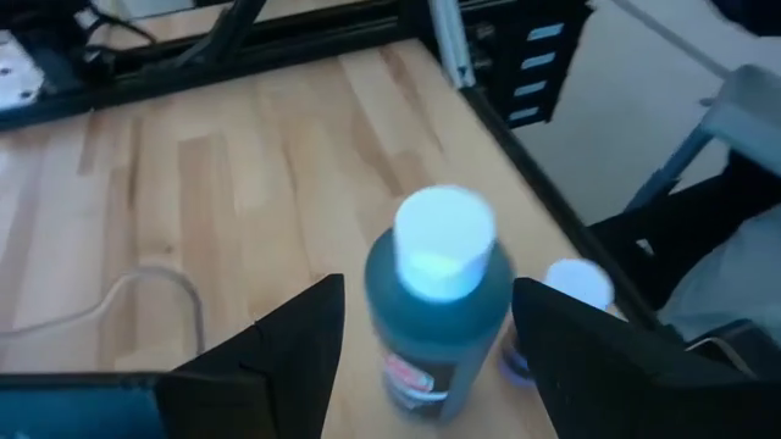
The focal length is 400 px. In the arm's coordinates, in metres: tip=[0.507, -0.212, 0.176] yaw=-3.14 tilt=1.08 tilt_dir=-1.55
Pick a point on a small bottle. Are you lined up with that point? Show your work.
Small bottle: pixel (441, 276)
Spot straight below the gripper: (430, 292)
Error right in the picture: about 0.003 m
Error up in the picture: about 0.002 m
Picture right, in the arm's axes = (cos(yaw), sin(yaw)) = (cos(-3.14), sin(-3.14)) = (-1.000, -0.002)
Picture up, in the arm's axes = (-sin(yaw), cos(yaw)) = (0.002, -1.000)
Move = error right * picture right + error up * picture up = 0.003 * (-1.000, -0.002) + 0.002 * (0.002, -1.000) = (-0.003, -0.002) m
Target = tip + move = (0.507, -0.212) + (-0.003, -0.002) = (0.504, -0.214) m
Distance to move = sqrt((-0.003)^2 + (-0.002)^2) = 0.004 m
Lined up (within 0.02 m)? 0.004 < 0.02, so yes
